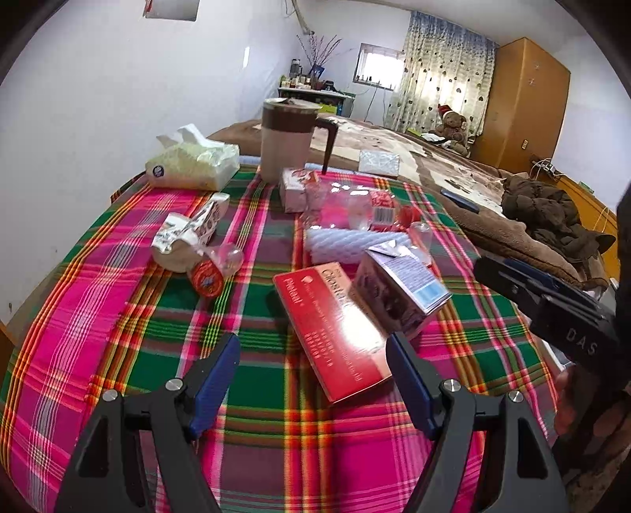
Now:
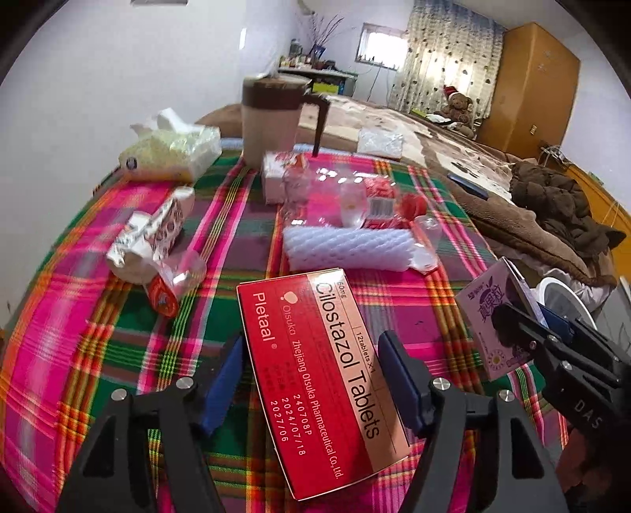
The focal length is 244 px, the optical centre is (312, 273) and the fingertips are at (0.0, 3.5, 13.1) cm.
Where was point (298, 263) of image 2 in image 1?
[319, 256]
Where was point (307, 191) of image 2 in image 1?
[323, 202]
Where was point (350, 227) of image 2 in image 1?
[359, 229]
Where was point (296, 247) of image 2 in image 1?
[318, 243]
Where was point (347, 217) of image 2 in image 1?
[356, 222]
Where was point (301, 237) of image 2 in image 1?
[321, 236]
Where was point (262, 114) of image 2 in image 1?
[279, 135]
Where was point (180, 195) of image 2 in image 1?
[218, 199]
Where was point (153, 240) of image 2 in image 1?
[198, 233]
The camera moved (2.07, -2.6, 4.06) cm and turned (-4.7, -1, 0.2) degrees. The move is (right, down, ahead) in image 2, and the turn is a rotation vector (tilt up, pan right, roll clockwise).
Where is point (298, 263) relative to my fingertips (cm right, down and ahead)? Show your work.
Match in image 1: (319, 256)
Lens distortion: small
With the camera's turn undone = (319, 256) rotated by (4.7, 1, -0.2) degrees = (323, 236)
Parallax in y = 236 - 263 = -27 px
Pixels from centre = 236 - 273 = -37 px
Depth = (focal length * move down - pixels from centre * move ahead) / parallax = (244 * (-2.6) - (-37) * 4.06) / (-27) = (-634.4 - (-150.22)) / (-27) = -484.18 / (-27) = 17.9 cm
Right of the camera = (x - centre x) * depth / focal length = (298 - 312) * 17.9 / 244 = -1.0 cm
Down from the camera = (y - centre y) * depth / focal length = (263 - 273) * 17.9 / 244 = -0.7 cm
Offset = (right, down, depth) - fingertips = (-1.0, -0.7, 17.9) - (0.0, 3.5, 13.1) = (-1.0, -4.2, 4.8) cm
If I closed now, would that point be between the fingertips? no
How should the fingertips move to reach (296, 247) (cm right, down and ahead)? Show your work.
Match in image 1: (318, 243)
Lens distortion: small
With the camera's turn undone = (318, 243) rotated by (4.7, 1, -0.2) degrees = (322, 222)
Parallax in x = 322 - 296 = 26 px
Pixels from centre = 322 - 312 = 10 px
Depth = (focal length * move right - pixels from centre * move ahead) / parallax = (244 * 2.07 - 10 * 4.06) / 26 = (505.08 - 40.6) / 26 = 464.48 / 26 = 17.9 cm
Right of the camera = (x - centre x) * depth / focal length = (296 - 312) * 17.9 / 244 = -1.2 cm
Down from the camera = (y - centre y) * depth / focal length = (247 - 273) * 17.9 / 244 = -1.9 cm
Offset = (right, down, depth) - fingertips = (-1.2, -1.9, 17.9) - (0.0, 3.5, 13.1) = (-1.2, -5.4, 4.8) cm
If I closed now, would that point be between the fingertips? no
